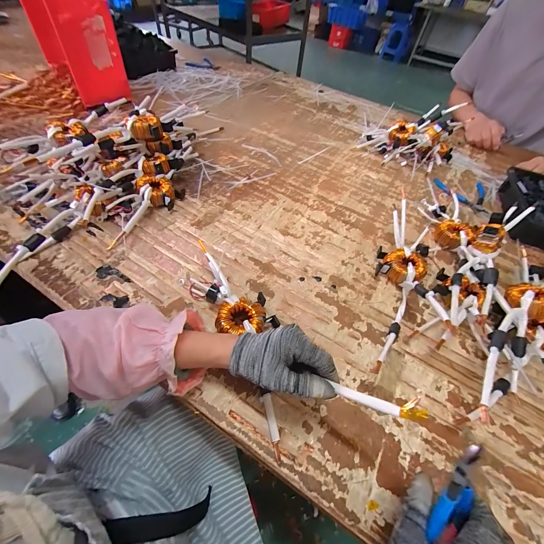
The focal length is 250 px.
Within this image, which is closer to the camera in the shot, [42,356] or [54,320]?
[42,356]

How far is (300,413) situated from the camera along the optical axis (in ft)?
1.08

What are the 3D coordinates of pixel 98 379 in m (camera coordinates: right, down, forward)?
(-0.197, 0.122, 0.283)

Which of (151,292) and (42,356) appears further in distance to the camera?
(151,292)

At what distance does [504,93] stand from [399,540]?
1242mm

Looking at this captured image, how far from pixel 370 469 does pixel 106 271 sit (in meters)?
0.48

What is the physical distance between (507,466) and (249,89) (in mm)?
1188

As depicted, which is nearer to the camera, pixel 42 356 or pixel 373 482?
pixel 42 356

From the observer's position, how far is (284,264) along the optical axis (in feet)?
1.55

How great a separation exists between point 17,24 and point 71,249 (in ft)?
5.55

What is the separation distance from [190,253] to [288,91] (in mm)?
830

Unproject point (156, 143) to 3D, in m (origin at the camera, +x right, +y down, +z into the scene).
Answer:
(-0.259, -0.286, 0.556)

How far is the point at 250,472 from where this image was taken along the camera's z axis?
2.721 ft

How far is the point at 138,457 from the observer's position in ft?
1.21

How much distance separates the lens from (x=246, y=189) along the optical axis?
23.17 inches

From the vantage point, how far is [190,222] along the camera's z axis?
513mm

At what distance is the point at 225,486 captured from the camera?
1.429 ft

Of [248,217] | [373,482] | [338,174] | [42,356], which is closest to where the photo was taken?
[42,356]

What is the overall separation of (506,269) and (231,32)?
2526mm

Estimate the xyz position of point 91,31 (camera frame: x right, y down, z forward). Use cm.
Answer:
(-49.2, -65.6, 68.0)

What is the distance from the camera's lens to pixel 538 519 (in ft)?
0.94

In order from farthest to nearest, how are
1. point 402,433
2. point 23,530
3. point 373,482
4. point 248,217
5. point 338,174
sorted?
point 338,174, point 248,217, point 402,433, point 373,482, point 23,530

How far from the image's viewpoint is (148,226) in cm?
49.0
